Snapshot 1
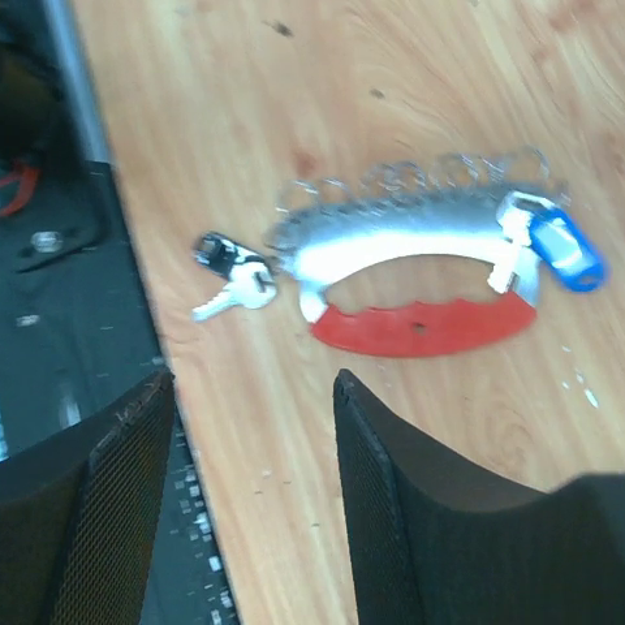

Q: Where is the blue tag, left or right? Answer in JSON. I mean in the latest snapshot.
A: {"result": "right"}
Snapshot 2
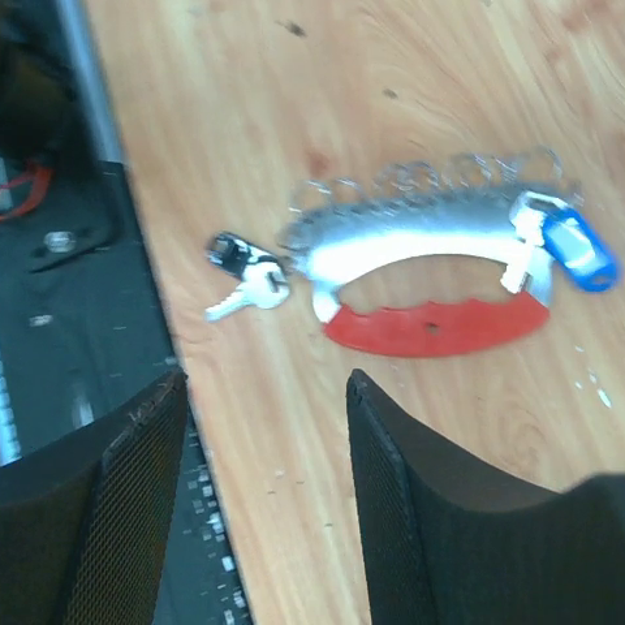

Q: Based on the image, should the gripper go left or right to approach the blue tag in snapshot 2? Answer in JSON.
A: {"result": "right"}
